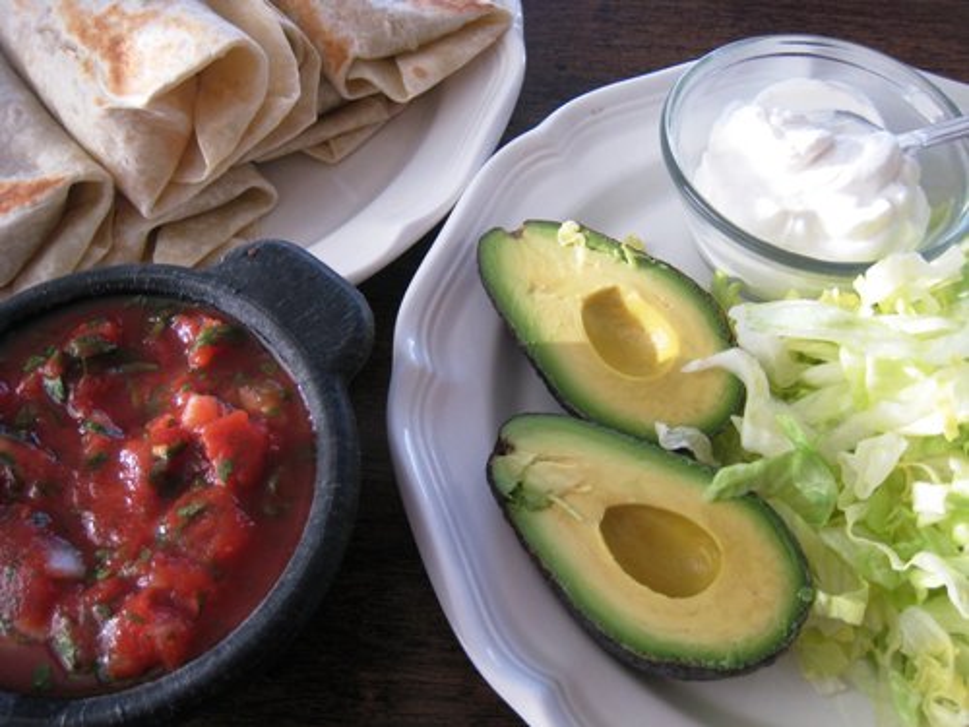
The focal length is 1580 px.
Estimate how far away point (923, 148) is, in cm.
53.2
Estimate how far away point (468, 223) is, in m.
0.518
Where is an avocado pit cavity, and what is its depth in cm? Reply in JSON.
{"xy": [661, 549], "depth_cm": 45.8}
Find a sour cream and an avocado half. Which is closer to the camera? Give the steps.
Sour cream: at (812, 175), depth ≈ 51.0 cm
Avocado half: at (652, 547), depth ≈ 45.8 cm
Compare the depths: 45.8 < 51.0
Closer: avocado half
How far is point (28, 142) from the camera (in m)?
0.536
